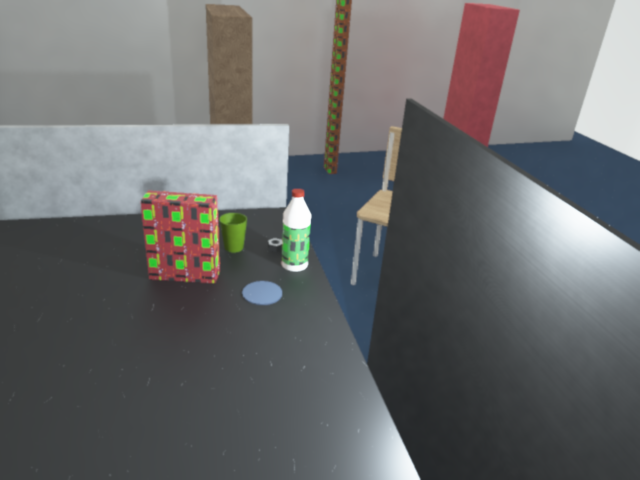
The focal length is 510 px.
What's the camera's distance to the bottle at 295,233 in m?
1.31 meters

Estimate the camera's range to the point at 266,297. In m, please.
1.24 meters

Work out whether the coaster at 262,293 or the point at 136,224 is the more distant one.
the point at 136,224

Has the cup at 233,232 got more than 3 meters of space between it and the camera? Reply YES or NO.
NO

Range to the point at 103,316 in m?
1.14 meters

